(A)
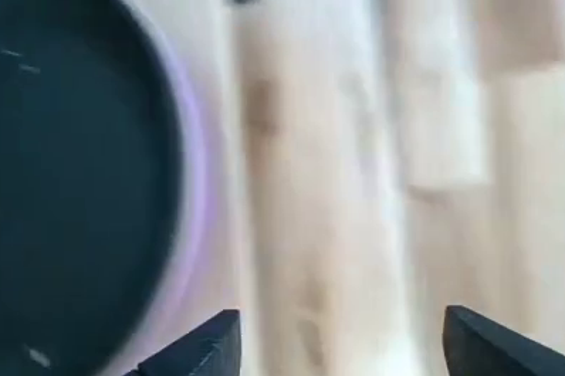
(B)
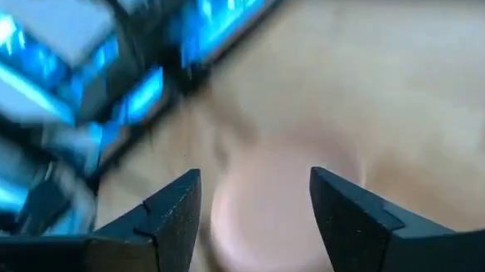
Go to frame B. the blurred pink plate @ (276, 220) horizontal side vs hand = right
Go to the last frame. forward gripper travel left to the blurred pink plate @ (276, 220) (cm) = 17.2
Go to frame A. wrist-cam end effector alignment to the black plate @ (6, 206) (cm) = 14.6 to the left; 0.1 up
